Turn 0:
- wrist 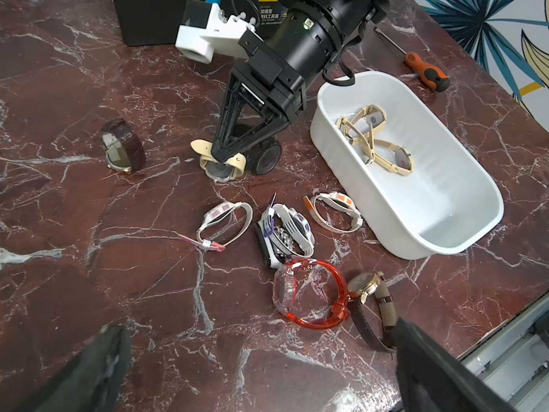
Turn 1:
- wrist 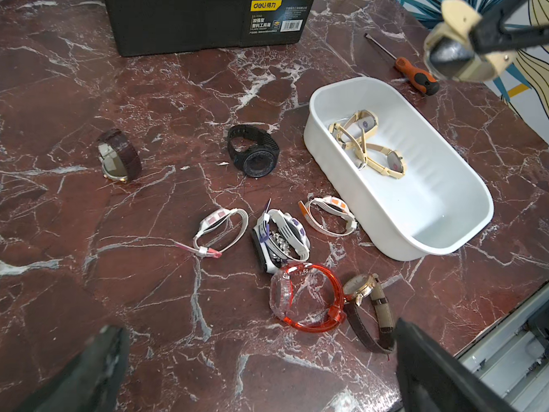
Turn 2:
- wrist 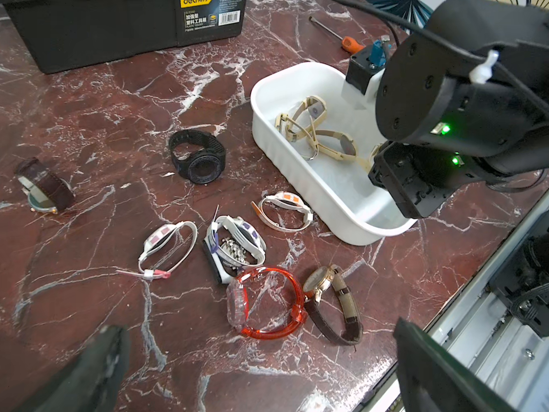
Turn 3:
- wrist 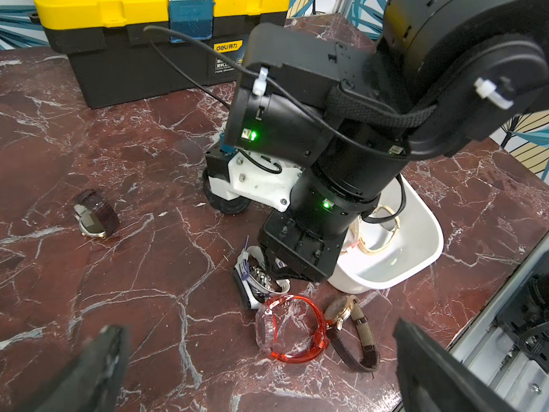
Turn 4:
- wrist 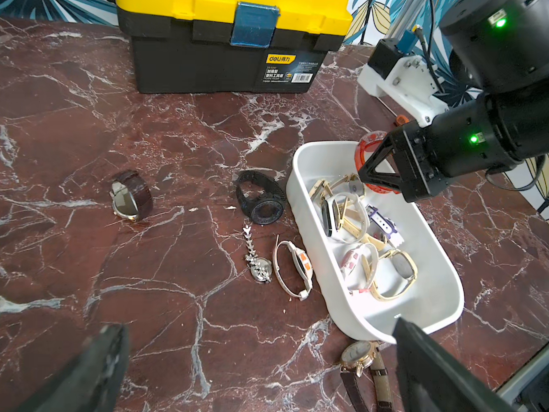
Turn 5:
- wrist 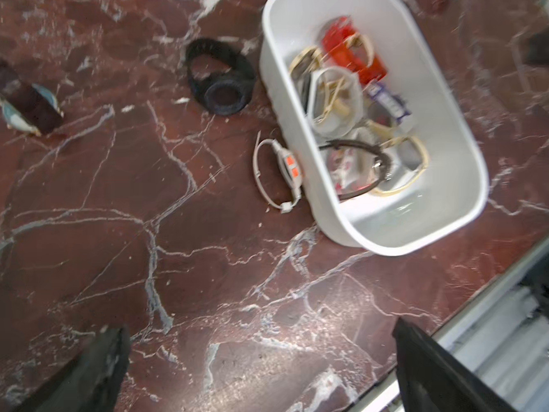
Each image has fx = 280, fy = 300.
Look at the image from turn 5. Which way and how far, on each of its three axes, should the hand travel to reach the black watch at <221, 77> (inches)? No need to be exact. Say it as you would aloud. One inch to the left; two inches up; seven inches forward.
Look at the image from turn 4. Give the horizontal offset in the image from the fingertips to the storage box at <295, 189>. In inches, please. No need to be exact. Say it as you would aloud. Two inches to the right.
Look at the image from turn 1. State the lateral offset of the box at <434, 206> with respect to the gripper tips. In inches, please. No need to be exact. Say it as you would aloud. Ten inches to the right.
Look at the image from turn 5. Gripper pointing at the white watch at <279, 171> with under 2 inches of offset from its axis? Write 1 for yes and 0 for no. 1
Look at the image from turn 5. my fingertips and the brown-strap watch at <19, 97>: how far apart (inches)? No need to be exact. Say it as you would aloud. Eight inches.
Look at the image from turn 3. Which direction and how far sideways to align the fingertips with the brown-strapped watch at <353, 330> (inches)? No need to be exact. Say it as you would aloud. Four inches to the right.
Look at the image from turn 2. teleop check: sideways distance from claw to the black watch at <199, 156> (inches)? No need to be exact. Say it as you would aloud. Three inches to the left.
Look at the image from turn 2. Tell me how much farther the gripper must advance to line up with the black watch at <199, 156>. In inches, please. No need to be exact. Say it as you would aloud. Nine inches.
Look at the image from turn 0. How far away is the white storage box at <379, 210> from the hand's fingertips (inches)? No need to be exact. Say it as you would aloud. Ten inches.
